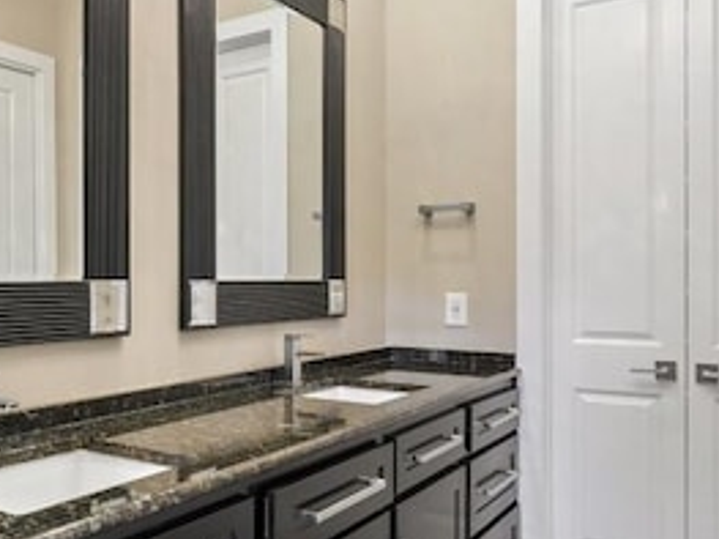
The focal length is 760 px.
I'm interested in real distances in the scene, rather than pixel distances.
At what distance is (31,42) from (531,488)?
239 centimetres

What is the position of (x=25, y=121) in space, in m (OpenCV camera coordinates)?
(-0.75, -0.33, 1.63)

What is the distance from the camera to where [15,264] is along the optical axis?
1585 mm

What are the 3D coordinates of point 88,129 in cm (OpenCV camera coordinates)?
(-66, -34, 177)

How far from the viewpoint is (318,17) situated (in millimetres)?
2862

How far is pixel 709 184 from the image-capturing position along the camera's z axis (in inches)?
116

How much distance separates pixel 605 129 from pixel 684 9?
0.47m

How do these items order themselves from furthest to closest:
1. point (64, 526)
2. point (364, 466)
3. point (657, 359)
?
point (657, 359), point (364, 466), point (64, 526)

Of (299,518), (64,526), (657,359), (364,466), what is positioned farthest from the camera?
(657,359)

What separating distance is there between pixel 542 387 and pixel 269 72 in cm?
155

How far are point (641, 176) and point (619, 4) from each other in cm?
65

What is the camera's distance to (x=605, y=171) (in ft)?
10.2

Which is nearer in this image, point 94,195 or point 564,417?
point 94,195

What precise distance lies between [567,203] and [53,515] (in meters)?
2.51

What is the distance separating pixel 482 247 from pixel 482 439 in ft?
2.75

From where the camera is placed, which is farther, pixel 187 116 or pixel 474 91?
pixel 474 91

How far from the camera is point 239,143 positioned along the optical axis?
2391mm

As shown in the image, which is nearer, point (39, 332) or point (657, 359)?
point (39, 332)

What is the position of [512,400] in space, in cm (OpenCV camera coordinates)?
(54, 49, 295)

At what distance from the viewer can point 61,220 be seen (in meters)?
1.70

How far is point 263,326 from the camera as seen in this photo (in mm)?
2472

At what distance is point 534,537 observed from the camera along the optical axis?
10.0 feet

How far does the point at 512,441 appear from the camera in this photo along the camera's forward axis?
296 centimetres
